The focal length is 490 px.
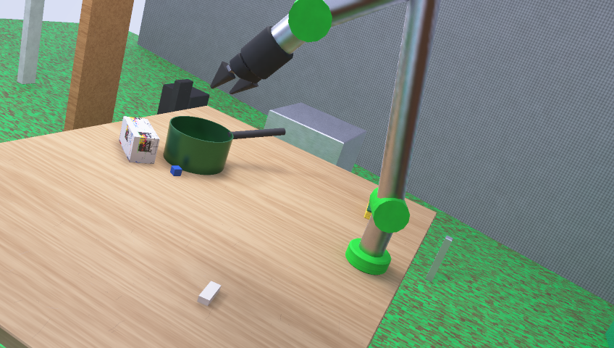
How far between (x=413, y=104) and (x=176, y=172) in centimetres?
60.3

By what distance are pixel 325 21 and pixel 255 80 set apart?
7.52 inches

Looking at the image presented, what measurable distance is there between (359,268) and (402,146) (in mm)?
290

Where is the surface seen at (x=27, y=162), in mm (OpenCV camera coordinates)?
(-602, -26, 1060)

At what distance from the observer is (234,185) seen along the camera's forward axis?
4.204ft

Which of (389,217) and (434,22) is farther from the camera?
(389,217)

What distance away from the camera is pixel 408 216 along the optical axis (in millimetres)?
1041

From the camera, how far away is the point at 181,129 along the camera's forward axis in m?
1.361

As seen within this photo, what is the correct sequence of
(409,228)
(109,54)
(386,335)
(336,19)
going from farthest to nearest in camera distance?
(109,54), (386,335), (409,228), (336,19)

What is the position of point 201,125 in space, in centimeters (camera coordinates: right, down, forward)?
(-29.7, -13.8, 138.4)

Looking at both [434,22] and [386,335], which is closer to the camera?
[434,22]

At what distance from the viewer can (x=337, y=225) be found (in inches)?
49.68

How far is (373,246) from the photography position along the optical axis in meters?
1.084

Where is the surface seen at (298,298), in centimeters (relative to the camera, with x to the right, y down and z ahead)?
(-1.6, 23.4, 92.7)

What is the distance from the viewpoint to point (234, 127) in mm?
1694

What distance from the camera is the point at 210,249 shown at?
97.9cm

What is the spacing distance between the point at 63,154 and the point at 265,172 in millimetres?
529

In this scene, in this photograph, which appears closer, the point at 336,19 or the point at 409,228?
the point at 336,19

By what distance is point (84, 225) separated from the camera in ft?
3.021

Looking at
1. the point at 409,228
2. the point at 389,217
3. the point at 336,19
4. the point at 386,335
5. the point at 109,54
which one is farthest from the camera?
the point at 109,54

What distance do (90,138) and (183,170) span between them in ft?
0.820

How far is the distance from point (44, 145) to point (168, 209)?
13.99 inches

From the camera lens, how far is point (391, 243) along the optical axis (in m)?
1.266
